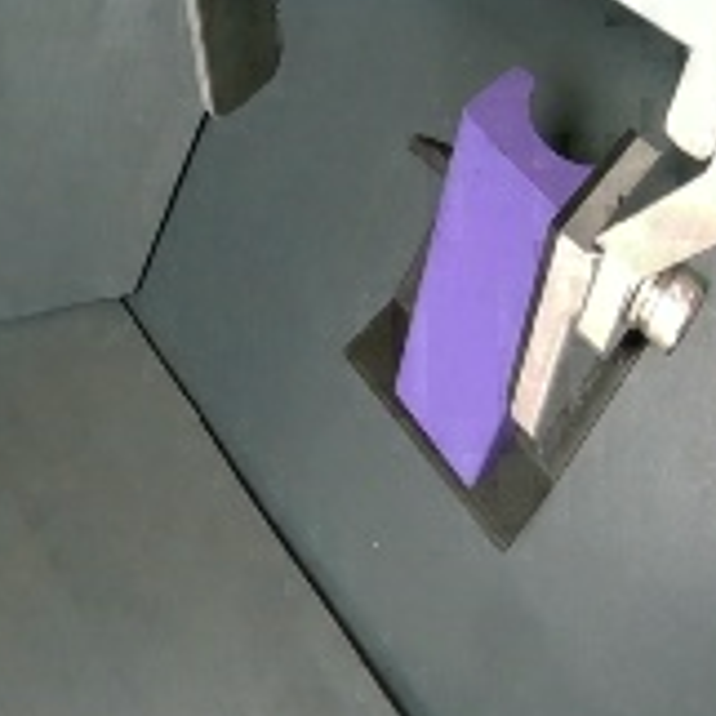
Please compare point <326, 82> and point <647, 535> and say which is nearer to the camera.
point <647, 535>
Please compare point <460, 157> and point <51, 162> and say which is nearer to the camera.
point <460, 157>
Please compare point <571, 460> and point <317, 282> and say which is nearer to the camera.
point <571, 460>
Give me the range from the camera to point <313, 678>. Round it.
43 cm
